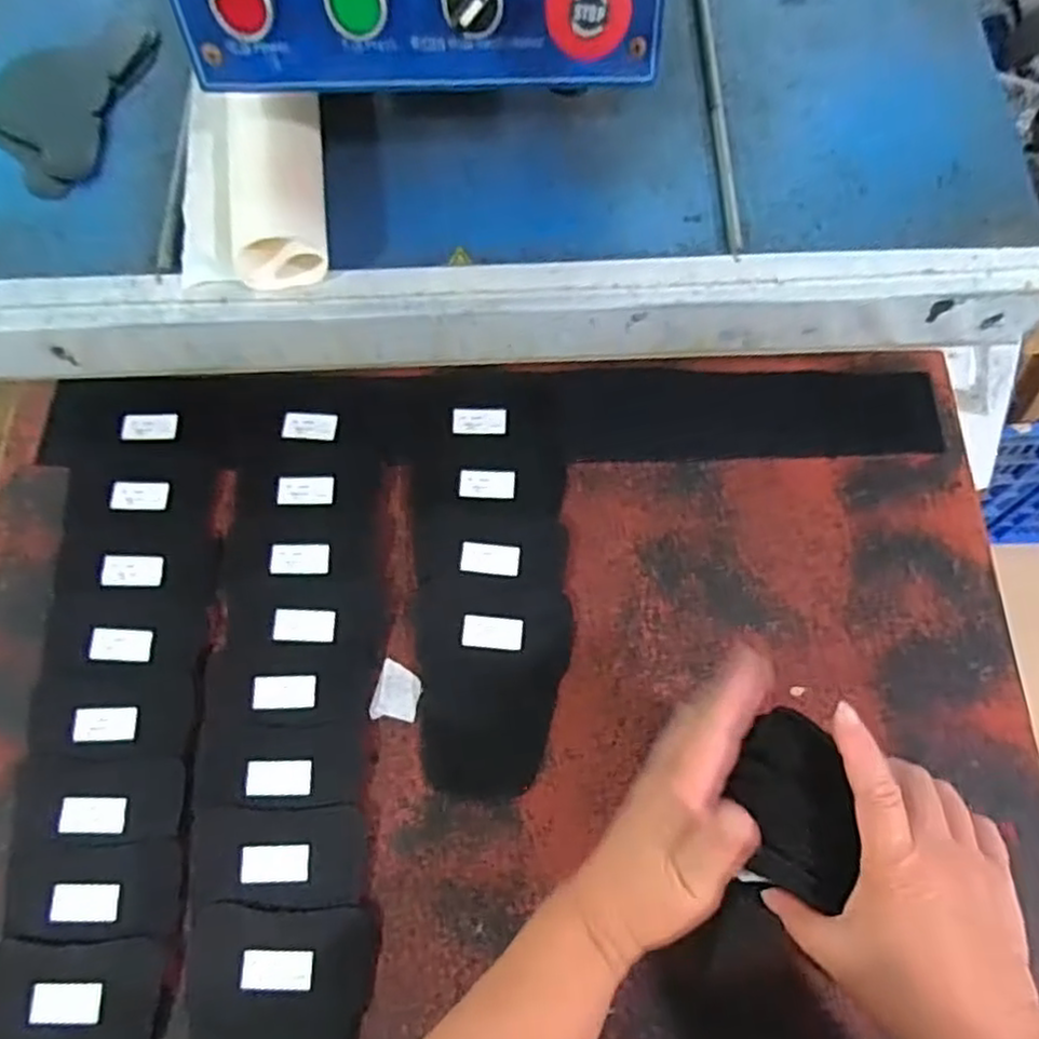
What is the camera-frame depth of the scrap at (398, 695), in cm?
49.9
